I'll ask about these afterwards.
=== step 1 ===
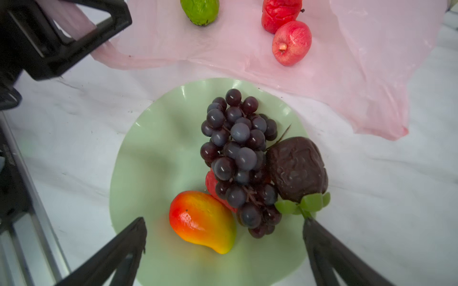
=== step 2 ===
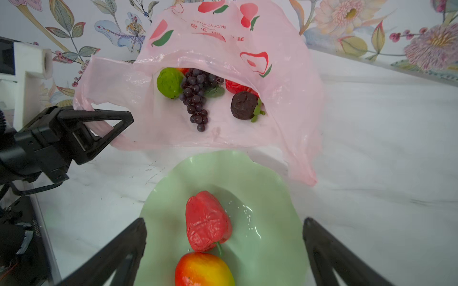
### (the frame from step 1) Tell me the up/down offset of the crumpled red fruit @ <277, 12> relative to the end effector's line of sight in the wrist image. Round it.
6 in up.

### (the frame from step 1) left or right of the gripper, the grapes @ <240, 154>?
Right.

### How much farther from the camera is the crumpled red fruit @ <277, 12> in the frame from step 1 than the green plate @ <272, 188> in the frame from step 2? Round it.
2 in.

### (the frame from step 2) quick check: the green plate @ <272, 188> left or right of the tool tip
Right.

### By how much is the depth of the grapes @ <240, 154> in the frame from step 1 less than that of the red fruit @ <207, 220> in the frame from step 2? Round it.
3 in.

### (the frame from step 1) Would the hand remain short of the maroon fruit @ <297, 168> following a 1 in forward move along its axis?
Yes.

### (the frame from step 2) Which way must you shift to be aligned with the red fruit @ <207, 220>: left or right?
Left.

